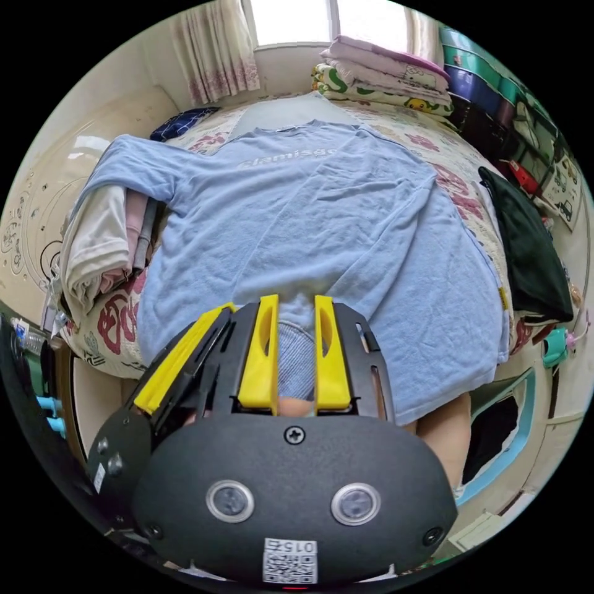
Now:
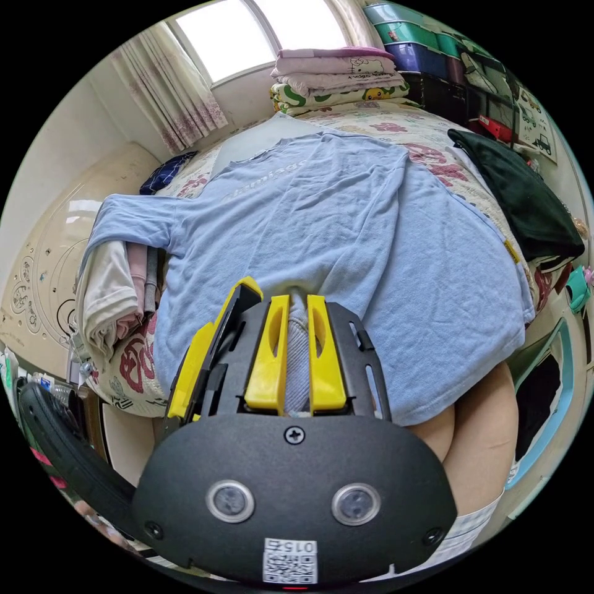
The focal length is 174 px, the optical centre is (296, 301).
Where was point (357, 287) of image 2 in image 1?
[365, 296]
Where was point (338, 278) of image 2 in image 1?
[348, 283]
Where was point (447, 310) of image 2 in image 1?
[435, 335]
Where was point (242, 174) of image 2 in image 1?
[265, 143]
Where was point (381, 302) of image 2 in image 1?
[381, 314]
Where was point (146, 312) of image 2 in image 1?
[134, 268]
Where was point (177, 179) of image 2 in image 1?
[192, 131]
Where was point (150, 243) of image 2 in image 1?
[153, 194]
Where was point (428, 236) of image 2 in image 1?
[435, 263]
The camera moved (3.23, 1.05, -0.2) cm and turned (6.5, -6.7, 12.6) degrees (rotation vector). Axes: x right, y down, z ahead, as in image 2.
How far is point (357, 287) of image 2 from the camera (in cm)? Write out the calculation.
In image 1: (365, 296)
Lens distortion: small
Corrected for the turn = (365, 296) rotated by (-6.5, 6.7, -12.6) degrees = (389, 298)
Parallax in x = 389 - 357 = 32 px
Pixels from centre = 389 - 296 = 93 px
Depth = (focal length × move right - pixels from centre × move ahead) / parallax = (174 × 3.23 - 93 × (-0.2)) / 32 = (562.02 - (-18.6)) / 32 = 580.62 / 32 = 18.1 cm
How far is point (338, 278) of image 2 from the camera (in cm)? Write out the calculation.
In image 1: (348, 283)
Lens distortion: small
Corrected for the turn = (348, 283) rotated by (-6.5, 6.7, -12.6) degrees = (367, 289)
Parallax in x = 367 - 338 = 29 px
Pixels from centre = 367 - 296 = 71 px
Depth = (focal length × move right - pixels from centre × move ahead) / parallax = (174 × 3.23 - 71 × (-0.2)) / 29 = (562.02 - (-14.2)) / 29 = 576.22 / 29 = 19.9 cm
